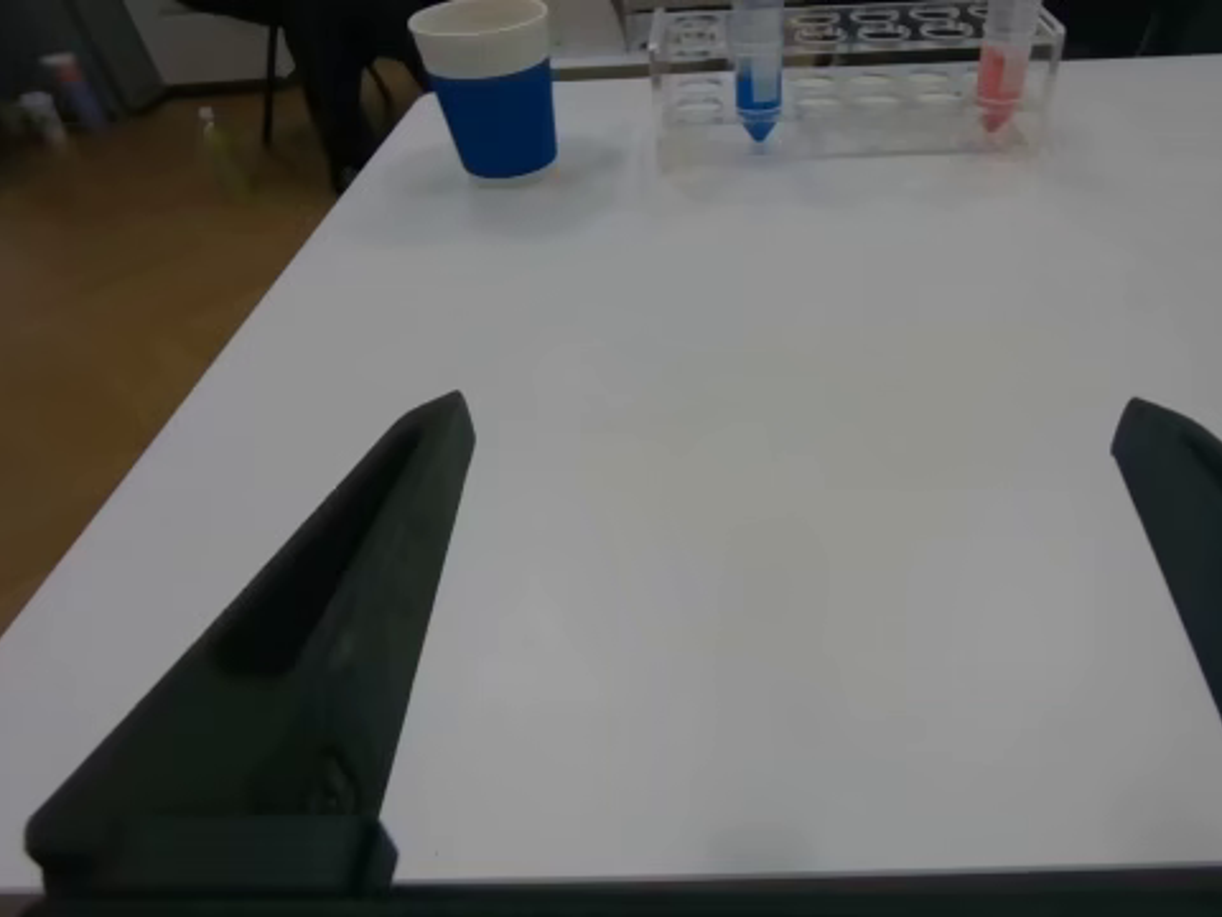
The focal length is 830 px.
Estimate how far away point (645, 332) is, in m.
0.384
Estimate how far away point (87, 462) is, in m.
1.424
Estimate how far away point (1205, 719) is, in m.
0.232
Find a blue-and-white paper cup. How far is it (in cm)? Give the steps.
Pixel: (479, 36)
Endpoints: (439, 94), (550, 86)
Size in pixels = sqrt((550 - 439)^2 + (94 - 86)^2) = 111 px
Physical size: about 6.2 cm
Distance from the camera = focal length * physical size / size in pixels = 830 * 6.2 / 111 = 46.4 cm
